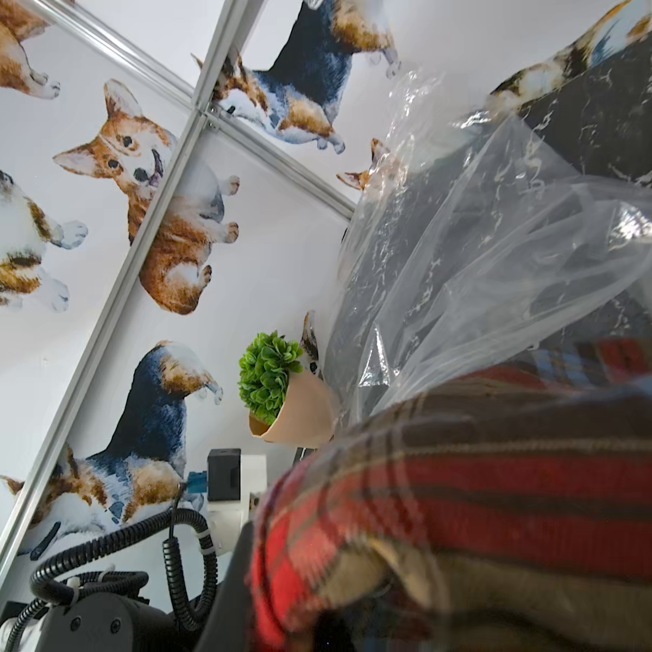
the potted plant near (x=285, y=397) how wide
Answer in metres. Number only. 0.149
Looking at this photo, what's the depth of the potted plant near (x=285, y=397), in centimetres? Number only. 58.0
